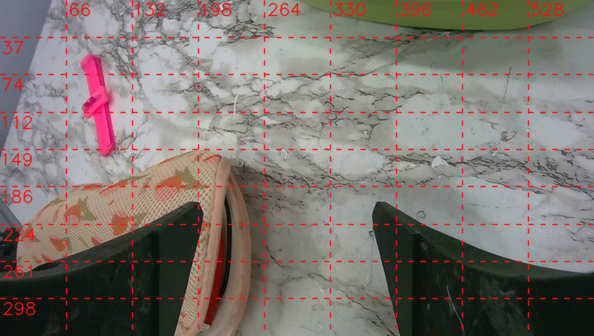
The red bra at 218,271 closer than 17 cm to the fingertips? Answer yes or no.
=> yes
